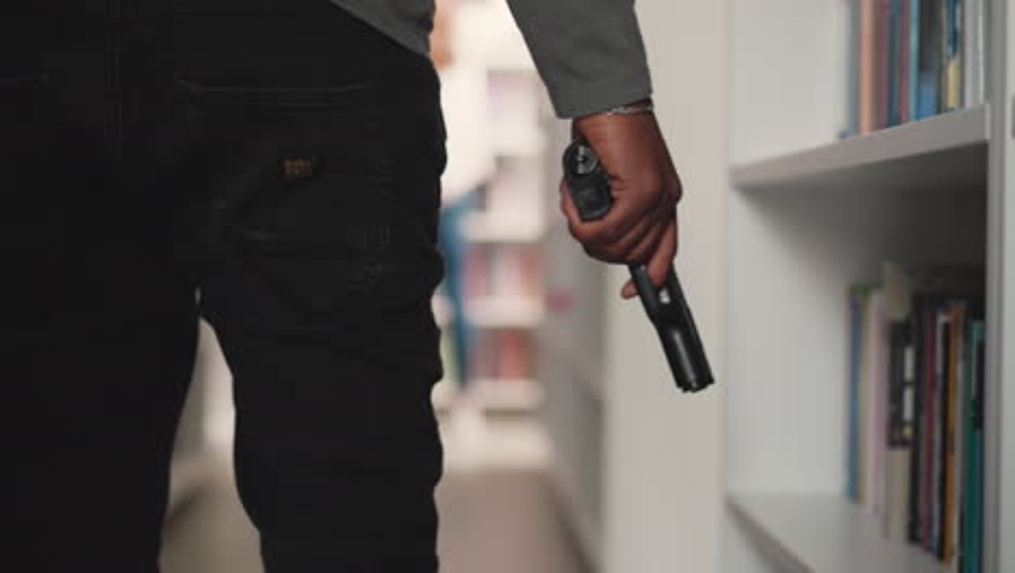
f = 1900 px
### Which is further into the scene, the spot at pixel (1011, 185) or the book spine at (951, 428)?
book spine at (951, 428)

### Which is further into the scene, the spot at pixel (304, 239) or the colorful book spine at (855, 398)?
colorful book spine at (855, 398)

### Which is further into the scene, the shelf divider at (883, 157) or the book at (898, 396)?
book

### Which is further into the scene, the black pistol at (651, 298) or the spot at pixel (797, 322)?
spot at pixel (797, 322)

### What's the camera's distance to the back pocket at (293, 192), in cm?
119.8

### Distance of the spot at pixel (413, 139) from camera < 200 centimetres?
Yep

